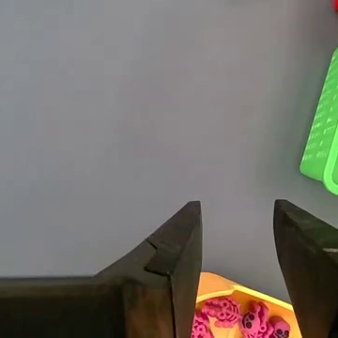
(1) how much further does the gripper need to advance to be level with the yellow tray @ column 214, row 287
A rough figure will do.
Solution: About 0.03 metres along the axis.
